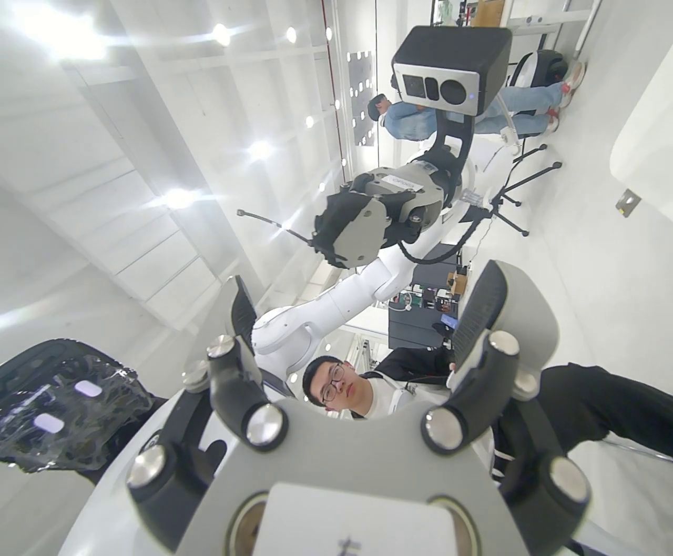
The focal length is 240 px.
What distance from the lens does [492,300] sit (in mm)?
82

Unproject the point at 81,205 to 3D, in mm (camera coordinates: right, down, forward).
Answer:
(-2892, -576, 2457)

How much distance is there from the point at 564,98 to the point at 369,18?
197.75 inches

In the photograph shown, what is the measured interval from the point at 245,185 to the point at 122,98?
172.7cm

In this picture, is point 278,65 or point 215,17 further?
point 278,65

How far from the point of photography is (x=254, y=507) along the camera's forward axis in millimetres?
48

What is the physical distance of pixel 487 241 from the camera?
11.725ft

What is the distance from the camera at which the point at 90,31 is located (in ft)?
7.331

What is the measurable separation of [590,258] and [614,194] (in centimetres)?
36.5

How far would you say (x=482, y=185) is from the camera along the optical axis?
0.842ft

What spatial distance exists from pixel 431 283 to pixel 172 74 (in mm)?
5175

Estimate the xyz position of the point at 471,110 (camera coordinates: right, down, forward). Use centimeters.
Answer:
(7.2, -9.4, 14.7)

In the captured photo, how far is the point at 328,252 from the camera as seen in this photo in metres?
0.161

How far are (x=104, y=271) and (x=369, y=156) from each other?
5.885 m

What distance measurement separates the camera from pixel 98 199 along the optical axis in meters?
2.562

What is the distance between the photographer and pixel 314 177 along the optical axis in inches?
220.30

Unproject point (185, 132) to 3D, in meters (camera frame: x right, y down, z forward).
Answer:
(-2.301, -1.709, 3.156)

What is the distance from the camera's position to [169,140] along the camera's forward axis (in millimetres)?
3022

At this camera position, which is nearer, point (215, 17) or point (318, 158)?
point (215, 17)

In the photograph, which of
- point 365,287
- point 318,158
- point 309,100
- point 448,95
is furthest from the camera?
point 318,158

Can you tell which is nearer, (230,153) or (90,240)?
(90,240)

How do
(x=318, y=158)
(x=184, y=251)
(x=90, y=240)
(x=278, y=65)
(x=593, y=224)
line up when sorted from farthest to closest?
(x=318, y=158) → (x=278, y=65) → (x=184, y=251) → (x=90, y=240) → (x=593, y=224)

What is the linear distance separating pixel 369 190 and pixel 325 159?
611.9 centimetres
